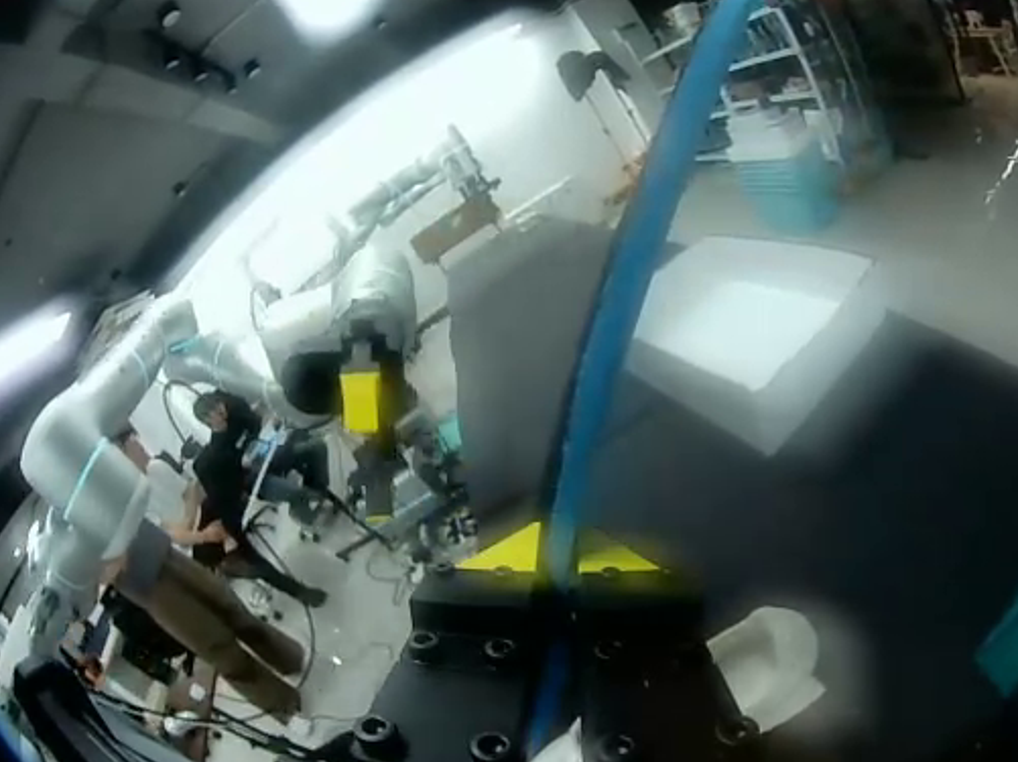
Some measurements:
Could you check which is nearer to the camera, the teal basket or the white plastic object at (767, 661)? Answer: The white plastic object
